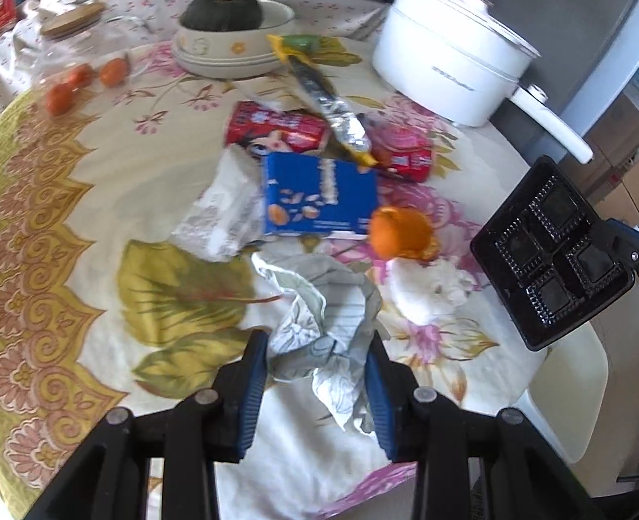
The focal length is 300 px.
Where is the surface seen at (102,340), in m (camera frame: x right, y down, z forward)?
(-0.146, 0.054, 0.161)

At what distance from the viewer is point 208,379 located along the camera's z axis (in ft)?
0.56

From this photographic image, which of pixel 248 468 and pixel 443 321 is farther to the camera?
pixel 443 321

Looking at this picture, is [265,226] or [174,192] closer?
[265,226]

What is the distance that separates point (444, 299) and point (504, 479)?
0.16 m

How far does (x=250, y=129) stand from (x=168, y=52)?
0.27 m

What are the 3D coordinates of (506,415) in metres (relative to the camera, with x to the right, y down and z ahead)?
(0.052, 0.043, 0.064)

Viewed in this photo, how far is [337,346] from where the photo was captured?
0.11 m

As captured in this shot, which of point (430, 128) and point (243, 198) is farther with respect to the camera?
point (430, 128)

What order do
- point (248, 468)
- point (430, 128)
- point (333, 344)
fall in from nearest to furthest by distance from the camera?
1. point (333, 344)
2. point (248, 468)
3. point (430, 128)

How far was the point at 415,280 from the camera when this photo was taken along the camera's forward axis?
0.692 ft

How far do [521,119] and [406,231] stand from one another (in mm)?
530

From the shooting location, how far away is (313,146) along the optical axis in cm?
23.2

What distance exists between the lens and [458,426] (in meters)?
0.06

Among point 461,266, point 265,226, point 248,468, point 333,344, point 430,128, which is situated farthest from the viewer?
point 430,128

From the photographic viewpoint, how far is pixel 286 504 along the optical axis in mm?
143

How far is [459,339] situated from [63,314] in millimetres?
307

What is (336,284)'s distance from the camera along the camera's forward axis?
101 mm

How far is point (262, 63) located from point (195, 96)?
3.40 inches

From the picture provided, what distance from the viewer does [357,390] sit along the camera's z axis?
0.11m

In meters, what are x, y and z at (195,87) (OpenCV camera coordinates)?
(-0.147, -0.206, 0.297)

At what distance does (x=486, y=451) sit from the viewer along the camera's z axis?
0.06 meters

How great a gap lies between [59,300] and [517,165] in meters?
0.59
